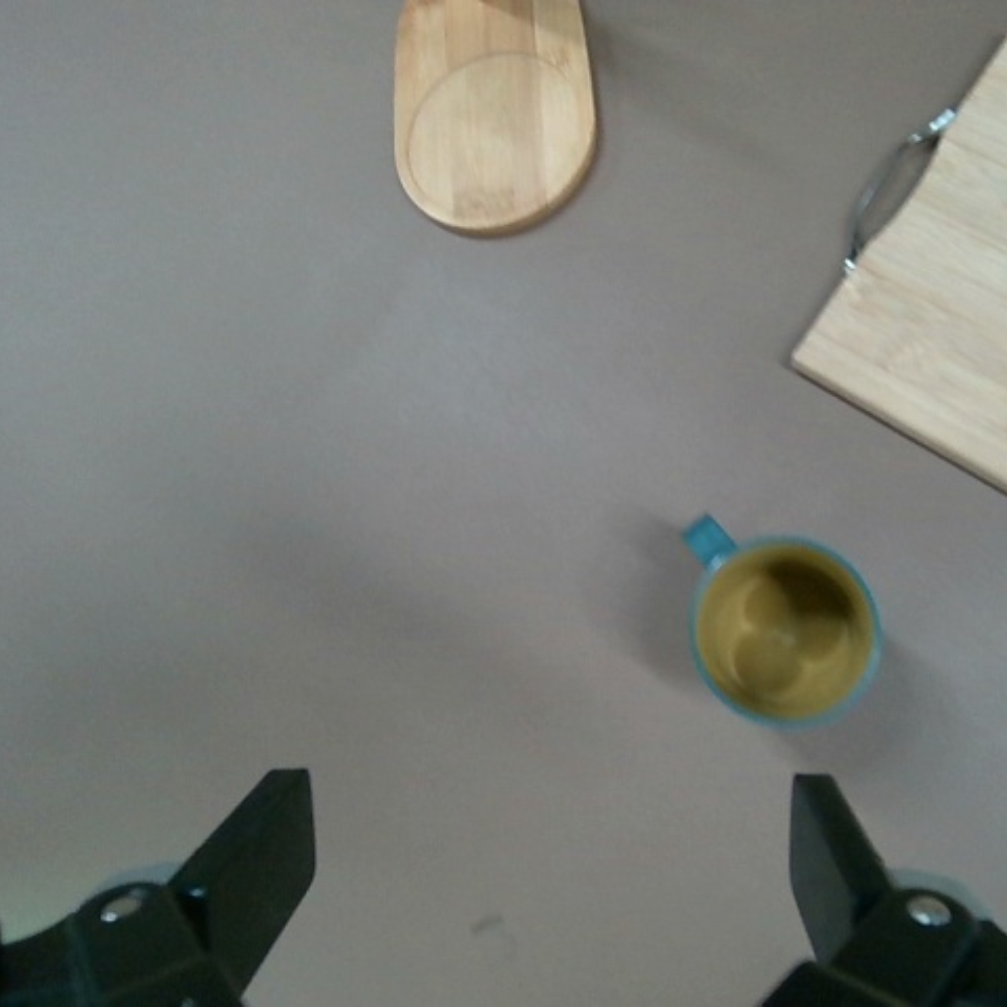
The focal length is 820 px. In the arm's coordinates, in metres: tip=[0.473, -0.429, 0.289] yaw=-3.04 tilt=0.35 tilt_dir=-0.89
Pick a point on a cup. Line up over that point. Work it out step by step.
Cup: at (785, 617)
Where the gripper would land: (691, 727)
Offset right in the image ≈ 0.054 m
Offset up in the image ≈ 0.059 m
Image right, in the arm's axes = (cos(yaw), sin(yaw)) = (cos(-3.04), sin(-3.04)) = (-0.995, -0.101)
Image up, in the arm's axes = (-sin(yaw), cos(yaw)) = (0.101, -0.995)
Move = offset right · image right + offset up · image up = 0.054 · (-0.995, -0.101) + 0.059 · (0.101, -0.995) = (-0.048, -0.064) m
New position = tip + move = (0.473, -0.429) + (-0.048, -0.064) = (0.425, -0.493) m
Distance to move = √((-0.048)² + (-0.064)²) = 0.080 m
Lined up before moving (within 0.02 m)? 0.080 ≥ 0.02, so no
